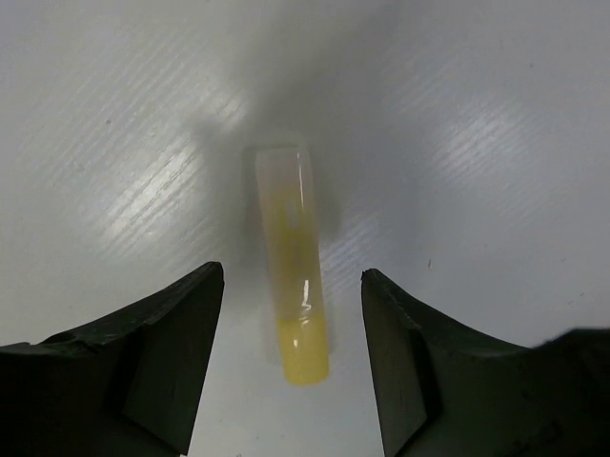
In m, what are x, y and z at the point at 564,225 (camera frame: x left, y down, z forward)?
(-0.131, -0.003, 0.188)

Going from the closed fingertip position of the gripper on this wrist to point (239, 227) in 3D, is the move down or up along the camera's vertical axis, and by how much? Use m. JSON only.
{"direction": "up", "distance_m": 0.019}

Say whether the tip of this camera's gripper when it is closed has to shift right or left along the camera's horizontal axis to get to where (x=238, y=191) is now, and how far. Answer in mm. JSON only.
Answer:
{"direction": "left", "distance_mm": 23}

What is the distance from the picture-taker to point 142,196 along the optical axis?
0.16m

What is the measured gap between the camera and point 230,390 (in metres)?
0.21

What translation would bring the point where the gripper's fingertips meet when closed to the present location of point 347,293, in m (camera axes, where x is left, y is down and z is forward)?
(-0.028, 0.015, 0.041)

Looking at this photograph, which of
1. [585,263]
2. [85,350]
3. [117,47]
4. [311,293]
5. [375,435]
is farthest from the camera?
[375,435]

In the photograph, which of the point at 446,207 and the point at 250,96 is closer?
the point at 250,96

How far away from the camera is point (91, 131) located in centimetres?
15.3

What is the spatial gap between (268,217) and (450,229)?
0.293ft

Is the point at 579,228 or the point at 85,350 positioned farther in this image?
the point at 579,228

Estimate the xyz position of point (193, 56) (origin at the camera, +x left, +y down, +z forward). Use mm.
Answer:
(44, -69, 146)

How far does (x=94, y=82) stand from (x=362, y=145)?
0.11 metres

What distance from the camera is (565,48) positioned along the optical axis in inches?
6.19

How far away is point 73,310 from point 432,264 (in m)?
0.18

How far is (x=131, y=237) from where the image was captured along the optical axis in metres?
0.17

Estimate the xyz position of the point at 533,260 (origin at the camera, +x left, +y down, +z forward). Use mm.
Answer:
(-119, 15, 193)

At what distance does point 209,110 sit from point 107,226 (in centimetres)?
7.0

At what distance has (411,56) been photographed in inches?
6.03

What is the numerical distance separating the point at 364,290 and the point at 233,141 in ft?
0.27

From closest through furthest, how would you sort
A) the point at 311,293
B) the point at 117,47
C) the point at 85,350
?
the point at 85,350 → the point at 117,47 → the point at 311,293

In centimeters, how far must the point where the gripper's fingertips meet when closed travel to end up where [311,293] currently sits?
3.1

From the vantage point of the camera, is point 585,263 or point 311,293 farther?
point 585,263

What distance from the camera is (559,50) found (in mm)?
157

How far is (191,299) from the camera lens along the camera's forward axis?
11.1cm

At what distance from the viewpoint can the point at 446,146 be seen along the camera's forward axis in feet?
0.55

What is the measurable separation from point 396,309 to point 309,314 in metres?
0.09
